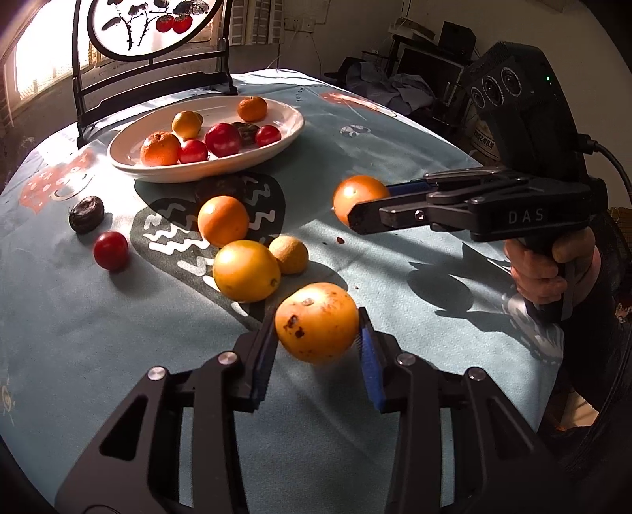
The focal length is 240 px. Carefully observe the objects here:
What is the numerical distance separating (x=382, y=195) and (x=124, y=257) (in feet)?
0.624

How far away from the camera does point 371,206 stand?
127mm

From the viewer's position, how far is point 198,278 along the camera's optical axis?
154 mm

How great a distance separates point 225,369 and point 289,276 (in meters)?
0.100

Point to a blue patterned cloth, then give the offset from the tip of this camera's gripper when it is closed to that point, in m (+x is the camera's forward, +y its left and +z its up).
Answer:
[394,257], offset (0.061, -0.065, 0.029)

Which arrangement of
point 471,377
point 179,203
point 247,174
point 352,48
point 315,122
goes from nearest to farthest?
point 471,377, point 179,203, point 247,174, point 315,122, point 352,48

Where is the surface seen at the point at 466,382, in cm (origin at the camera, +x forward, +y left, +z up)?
(6.1, -5.1, -4.4)

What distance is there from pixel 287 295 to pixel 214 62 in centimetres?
118.9

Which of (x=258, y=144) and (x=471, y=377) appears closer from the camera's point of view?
(x=471, y=377)

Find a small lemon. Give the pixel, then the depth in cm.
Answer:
(290, 254), 15.4 cm

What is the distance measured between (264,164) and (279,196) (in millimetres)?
58

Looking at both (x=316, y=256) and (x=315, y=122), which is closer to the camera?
(x=316, y=256)

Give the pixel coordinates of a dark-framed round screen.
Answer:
[154, 48]

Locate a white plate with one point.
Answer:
[294,119]

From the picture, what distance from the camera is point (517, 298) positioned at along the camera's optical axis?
0.169 m

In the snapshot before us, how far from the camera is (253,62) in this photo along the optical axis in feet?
2.910

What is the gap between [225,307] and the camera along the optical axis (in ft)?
0.471

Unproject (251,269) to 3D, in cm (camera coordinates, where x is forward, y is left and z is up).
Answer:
(12.7, 3.5, -1.0)

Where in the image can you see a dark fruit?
[87,214]

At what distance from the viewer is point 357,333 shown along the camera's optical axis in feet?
0.348

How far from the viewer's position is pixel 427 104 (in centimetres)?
90.9

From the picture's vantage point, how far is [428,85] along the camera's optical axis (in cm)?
110.8

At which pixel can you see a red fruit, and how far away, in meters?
(111, 250), 0.132 meters
